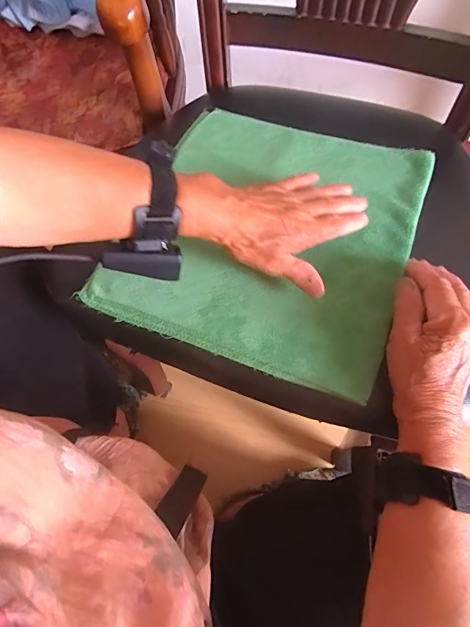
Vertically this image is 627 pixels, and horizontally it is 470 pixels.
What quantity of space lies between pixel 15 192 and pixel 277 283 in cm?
24.0

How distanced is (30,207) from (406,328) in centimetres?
29.9

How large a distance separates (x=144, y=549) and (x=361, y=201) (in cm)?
36.9

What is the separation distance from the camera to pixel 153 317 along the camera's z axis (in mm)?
392

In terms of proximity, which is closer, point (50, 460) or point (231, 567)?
point (50, 460)

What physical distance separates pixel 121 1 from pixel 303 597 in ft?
2.392

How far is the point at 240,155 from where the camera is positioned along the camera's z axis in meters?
0.491

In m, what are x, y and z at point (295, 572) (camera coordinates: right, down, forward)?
(0.075, 0.321, 0.473)

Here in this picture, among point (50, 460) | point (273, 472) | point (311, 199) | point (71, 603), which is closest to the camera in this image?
point (71, 603)

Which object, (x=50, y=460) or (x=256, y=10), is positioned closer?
(x=50, y=460)

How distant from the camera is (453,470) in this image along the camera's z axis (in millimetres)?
269

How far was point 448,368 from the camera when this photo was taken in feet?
0.963

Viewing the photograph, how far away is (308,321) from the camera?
36.8cm

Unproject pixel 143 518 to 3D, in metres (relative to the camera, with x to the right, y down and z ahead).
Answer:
(-0.070, 0.156, 0.291)

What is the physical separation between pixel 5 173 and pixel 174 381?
0.668 m

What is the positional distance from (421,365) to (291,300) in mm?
132

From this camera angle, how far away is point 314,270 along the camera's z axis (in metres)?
0.351

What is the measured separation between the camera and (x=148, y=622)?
222 millimetres

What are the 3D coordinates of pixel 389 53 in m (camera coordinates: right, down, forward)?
(0.198, -0.334, 0.491)

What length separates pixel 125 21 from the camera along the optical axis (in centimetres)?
46.7

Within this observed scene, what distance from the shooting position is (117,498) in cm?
29.5

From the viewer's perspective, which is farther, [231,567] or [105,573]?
[231,567]

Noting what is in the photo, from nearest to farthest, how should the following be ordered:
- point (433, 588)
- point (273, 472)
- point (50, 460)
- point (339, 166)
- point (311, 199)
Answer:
point (433, 588) → point (50, 460) → point (311, 199) → point (339, 166) → point (273, 472)
